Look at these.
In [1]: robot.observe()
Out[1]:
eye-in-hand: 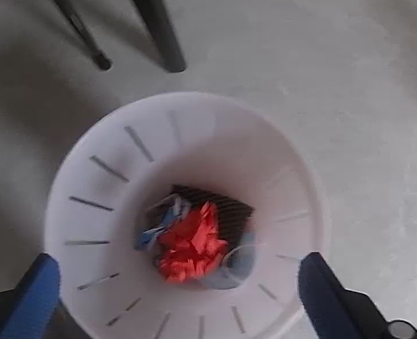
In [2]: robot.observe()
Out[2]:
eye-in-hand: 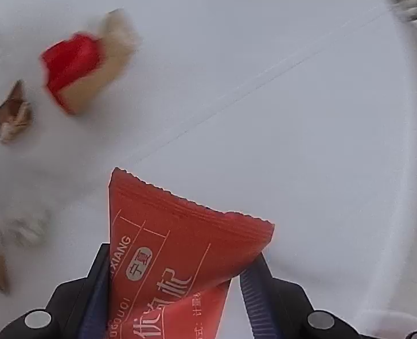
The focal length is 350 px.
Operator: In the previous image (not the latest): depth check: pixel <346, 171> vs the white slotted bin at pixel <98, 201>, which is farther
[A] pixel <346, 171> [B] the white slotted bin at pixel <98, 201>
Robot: [A]
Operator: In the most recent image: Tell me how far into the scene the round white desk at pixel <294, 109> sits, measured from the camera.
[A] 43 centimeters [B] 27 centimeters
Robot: [B]
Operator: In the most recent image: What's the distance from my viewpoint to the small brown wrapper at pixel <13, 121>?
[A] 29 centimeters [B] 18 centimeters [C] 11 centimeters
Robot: [A]
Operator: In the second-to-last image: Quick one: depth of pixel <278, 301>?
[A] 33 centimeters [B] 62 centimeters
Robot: [A]
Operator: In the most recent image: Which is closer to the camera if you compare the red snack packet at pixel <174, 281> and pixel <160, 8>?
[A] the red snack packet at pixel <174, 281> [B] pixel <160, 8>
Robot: [A]
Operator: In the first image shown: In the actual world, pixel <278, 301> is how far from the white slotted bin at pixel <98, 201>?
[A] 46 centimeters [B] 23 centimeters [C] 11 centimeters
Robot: [B]
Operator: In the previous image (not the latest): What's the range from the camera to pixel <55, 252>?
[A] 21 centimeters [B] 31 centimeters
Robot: [B]
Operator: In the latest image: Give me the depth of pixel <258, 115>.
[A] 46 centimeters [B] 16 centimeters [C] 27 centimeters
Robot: [C]
